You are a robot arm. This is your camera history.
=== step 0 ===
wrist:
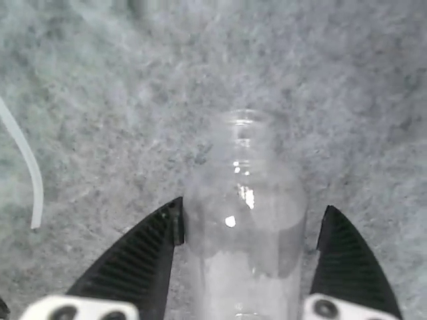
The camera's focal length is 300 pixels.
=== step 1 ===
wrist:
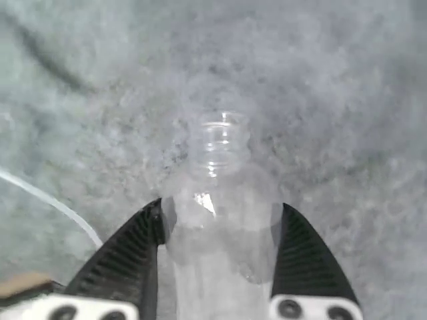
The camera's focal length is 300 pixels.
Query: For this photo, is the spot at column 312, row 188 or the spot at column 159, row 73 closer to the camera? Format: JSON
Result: {"value": "spot at column 159, row 73"}
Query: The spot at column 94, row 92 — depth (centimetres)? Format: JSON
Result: {"value_cm": 13.0}
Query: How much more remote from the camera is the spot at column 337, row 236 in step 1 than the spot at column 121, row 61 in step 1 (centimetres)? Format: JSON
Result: {"value_cm": 3.4}
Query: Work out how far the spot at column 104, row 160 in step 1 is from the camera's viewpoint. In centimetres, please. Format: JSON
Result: {"value_cm": 14.3}
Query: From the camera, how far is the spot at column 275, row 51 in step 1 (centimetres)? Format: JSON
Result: {"value_cm": 12.5}
